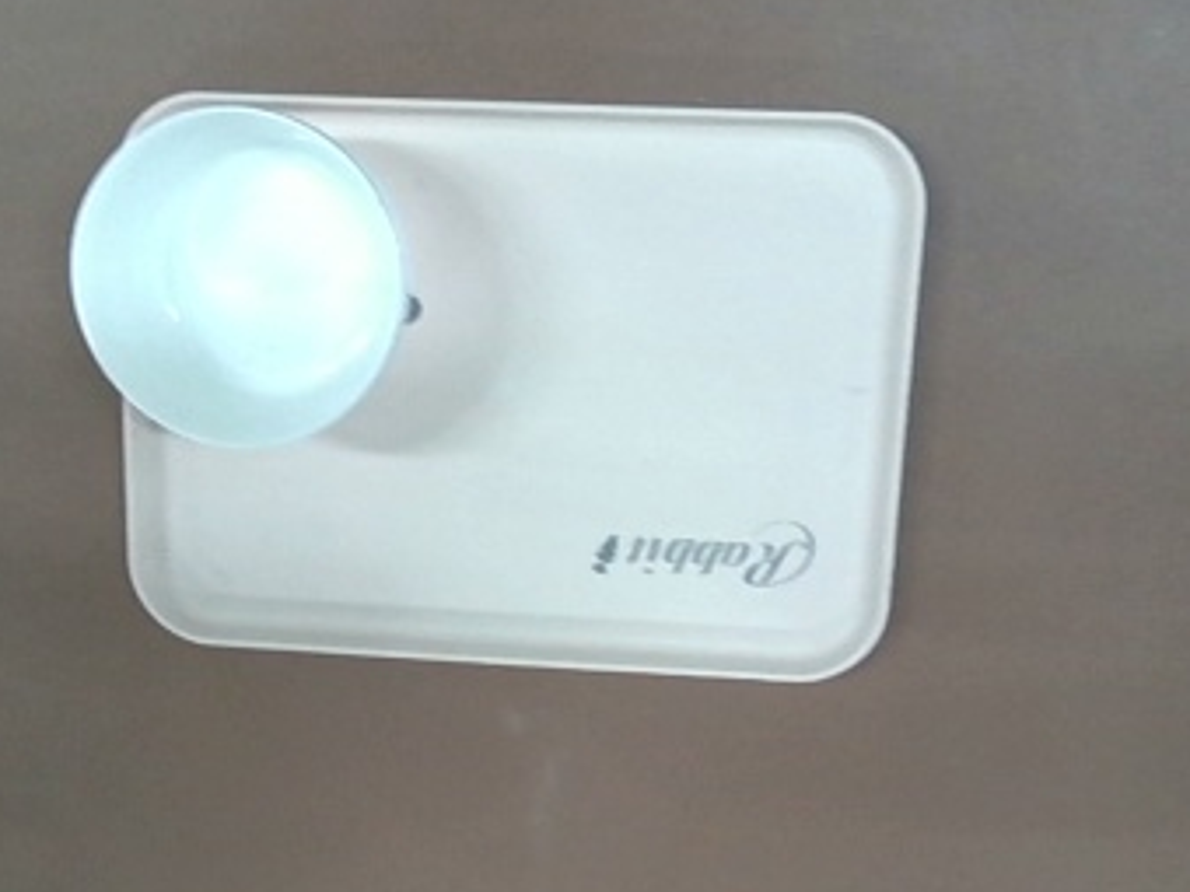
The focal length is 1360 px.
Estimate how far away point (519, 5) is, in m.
0.504
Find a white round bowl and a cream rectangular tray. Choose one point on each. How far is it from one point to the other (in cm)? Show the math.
White round bowl: pixel (239, 274), depth ~ 52.0 cm
Cream rectangular tray: pixel (712, 376), depth ~ 52.7 cm
Gap in the image plane ~ 18.6 cm
Depth gap = 52.7 - 52.0 = 0.7 cm
Straight-line distance = sqrt(gap in the image plane**2 + depth gap**2) = sqrt(18.6**2 + 0.7**2) = 18.6 cm
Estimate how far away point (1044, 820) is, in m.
0.556
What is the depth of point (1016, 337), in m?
0.515
